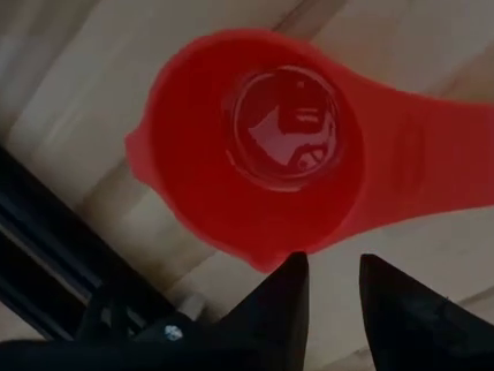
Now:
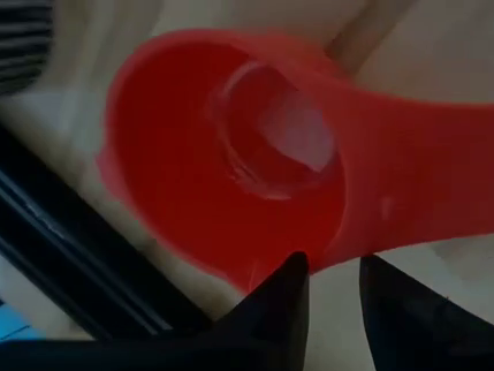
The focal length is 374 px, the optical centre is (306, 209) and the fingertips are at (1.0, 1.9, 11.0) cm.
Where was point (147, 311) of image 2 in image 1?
[89, 277]
